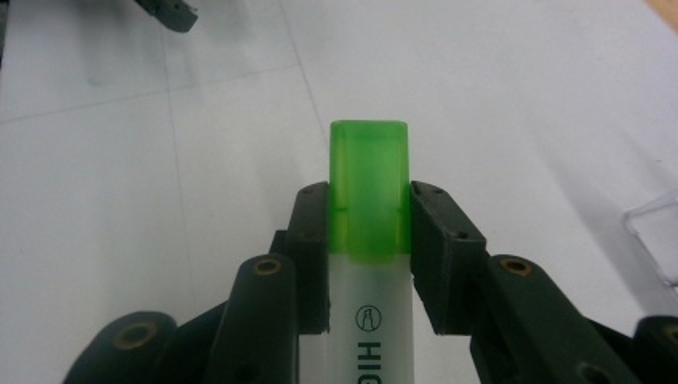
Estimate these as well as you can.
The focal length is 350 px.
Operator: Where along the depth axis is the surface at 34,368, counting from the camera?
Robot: Approx. 0.161 meters
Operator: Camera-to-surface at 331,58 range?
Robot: Approx. 0.253 meters
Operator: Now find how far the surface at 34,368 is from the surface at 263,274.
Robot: Approx. 0.171 meters
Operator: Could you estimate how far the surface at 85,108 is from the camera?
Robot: Approx. 0.223 meters
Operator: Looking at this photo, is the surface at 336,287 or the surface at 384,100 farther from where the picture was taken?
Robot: The surface at 384,100
